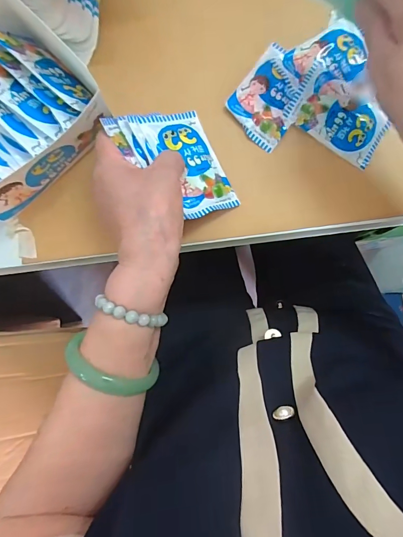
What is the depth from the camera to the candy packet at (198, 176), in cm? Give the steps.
Edges: (164, 114), (212, 212)
Physical size parallel to the image plane ≈ 10.3 cm
Size in pixels = √((212 - 164)² + (212 - 114)²) = 109 px
Focal length ≈ 350 px
Depth = focal length · physical size / size in pixels = 350 · 10.3 / 109 = 33.1 cm
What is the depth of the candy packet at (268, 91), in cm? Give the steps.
Edges: (285, 52), (234, 118)
Physical size parallel to the image plane ≈ 8.6 cm
Size in pixels = √((285 - 234)² + (118 - 52)²) = 83 px
Depth = focal length · physical size / size in pixels = 350 · 8.6 / 83 = 36.3 cm
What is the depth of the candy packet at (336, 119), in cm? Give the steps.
Edges: (310, 84), (384, 135)
Physical size parallel to the image plane ≈ 9.3 cm
Size in pixels = √((384 - 310)² + (135 - 84)²) = 90 px
Depth = focal length · physical size / size in pixels = 350 · 9.3 / 90 = 36.2 cm
